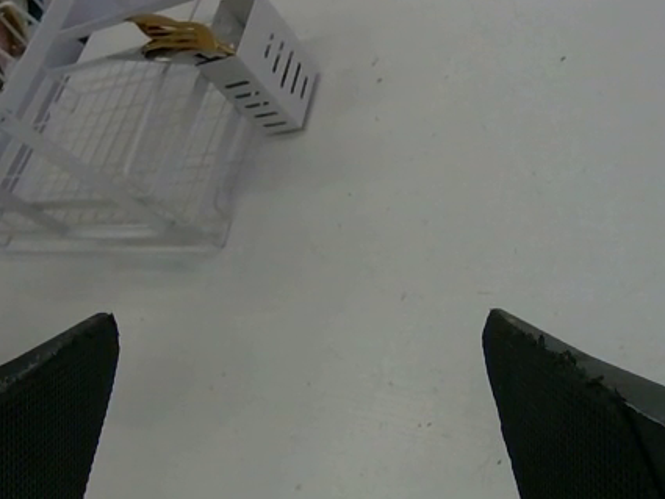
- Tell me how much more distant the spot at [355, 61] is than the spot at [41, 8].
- 14.8 cm
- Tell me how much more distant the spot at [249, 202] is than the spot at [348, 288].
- 10.3 cm
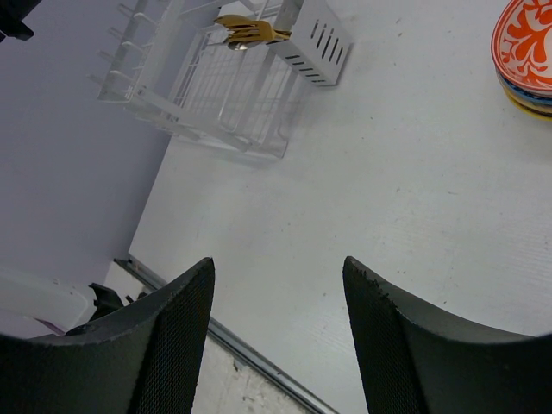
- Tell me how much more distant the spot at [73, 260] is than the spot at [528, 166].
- 46.9 cm
